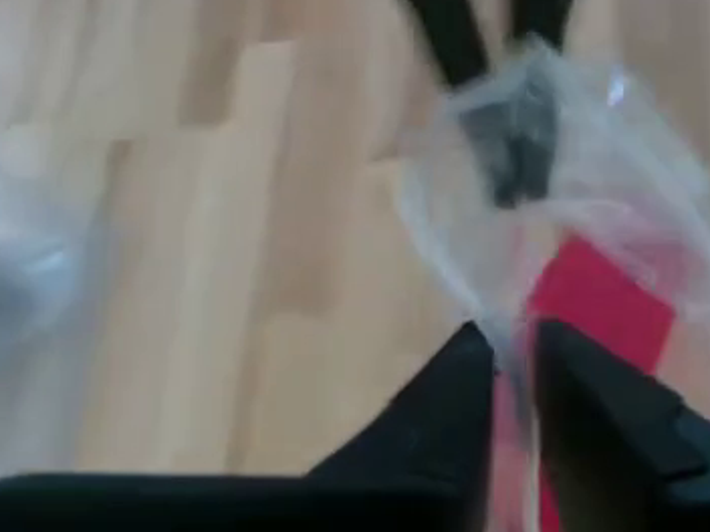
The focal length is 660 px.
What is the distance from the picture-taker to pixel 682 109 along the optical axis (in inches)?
11.02

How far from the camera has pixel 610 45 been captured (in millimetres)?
302

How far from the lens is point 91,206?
1.354ft

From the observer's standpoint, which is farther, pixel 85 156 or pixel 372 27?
pixel 85 156

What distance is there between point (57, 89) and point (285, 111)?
18.0 cm

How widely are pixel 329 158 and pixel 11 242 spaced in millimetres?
166

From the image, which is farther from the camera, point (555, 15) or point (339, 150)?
point (339, 150)

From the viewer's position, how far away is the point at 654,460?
0.193ft

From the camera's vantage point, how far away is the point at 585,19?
1.018ft

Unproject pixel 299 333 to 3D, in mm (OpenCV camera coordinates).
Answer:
(-27, 34, 335)

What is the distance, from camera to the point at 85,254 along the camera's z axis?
1.273ft

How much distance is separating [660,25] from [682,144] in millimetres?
63

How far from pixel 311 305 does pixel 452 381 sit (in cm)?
25.8

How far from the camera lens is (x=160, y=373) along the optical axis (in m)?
0.363

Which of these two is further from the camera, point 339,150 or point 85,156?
point 85,156

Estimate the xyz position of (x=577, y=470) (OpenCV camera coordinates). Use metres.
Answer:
(0.027, 0.025, 0.077)

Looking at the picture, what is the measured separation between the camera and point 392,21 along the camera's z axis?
1.174ft
